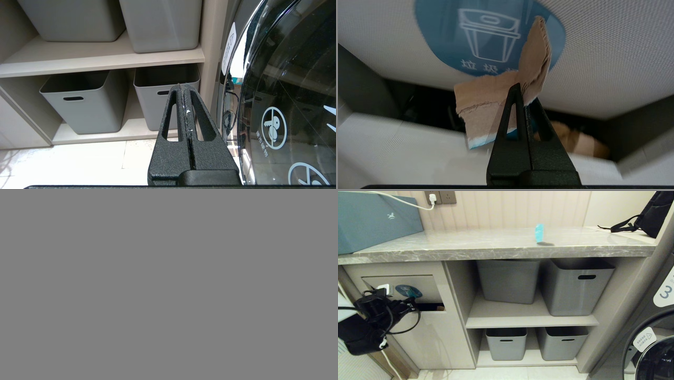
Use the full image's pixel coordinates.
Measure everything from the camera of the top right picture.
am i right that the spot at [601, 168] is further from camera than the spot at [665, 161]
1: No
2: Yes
2
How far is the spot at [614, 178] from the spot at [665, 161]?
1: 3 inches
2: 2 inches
2
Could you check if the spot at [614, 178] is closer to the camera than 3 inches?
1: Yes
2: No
2
